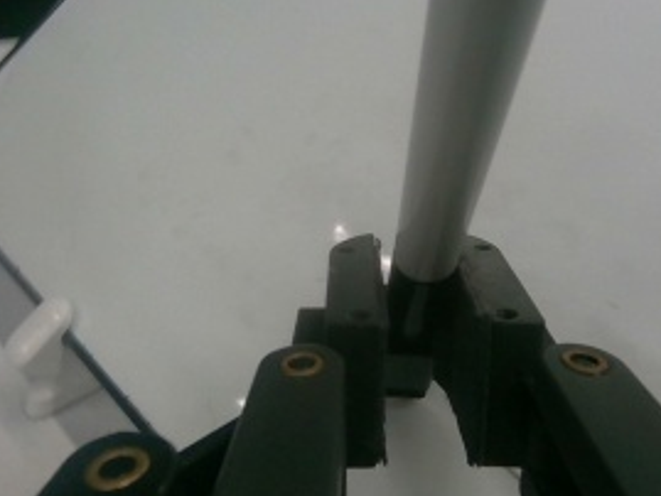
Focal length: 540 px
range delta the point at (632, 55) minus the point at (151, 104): -5.6 cm
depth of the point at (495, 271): 8.6 cm
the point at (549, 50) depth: 13.6 cm
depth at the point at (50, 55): 21.5 cm
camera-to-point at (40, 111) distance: 20.4 cm
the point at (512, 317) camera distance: 7.5 cm
